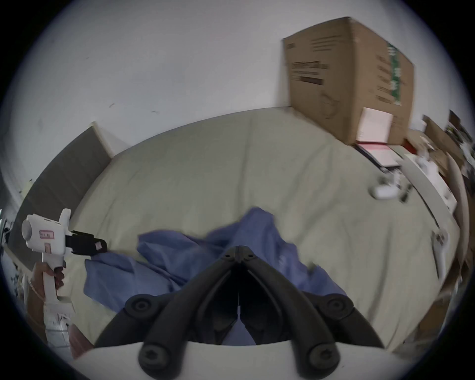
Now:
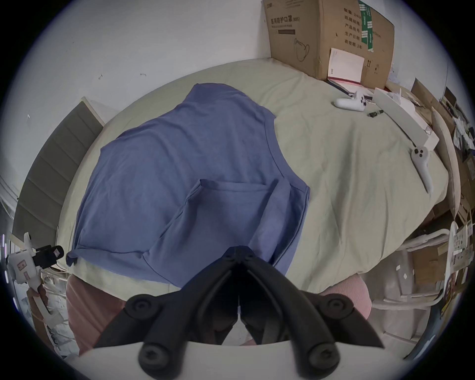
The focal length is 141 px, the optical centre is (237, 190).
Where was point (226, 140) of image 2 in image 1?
hidden
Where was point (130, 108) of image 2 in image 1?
[139, 148]
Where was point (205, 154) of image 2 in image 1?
hidden
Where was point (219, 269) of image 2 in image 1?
on the gripper
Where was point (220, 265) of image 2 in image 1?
on the gripper
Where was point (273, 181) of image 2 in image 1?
hidden
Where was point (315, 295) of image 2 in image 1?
on the gripper
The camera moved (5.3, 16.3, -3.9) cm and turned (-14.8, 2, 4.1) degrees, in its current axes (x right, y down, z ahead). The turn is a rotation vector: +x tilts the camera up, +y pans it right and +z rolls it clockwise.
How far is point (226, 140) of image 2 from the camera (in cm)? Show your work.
In image 1: hidden, so can't triangulate
Depth by eye ~ 25.9 cm
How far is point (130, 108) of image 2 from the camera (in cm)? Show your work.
In image 1: (139, 148)
Lens distortion: too large to triangulate
Depth by eye ~ 67.9 cm
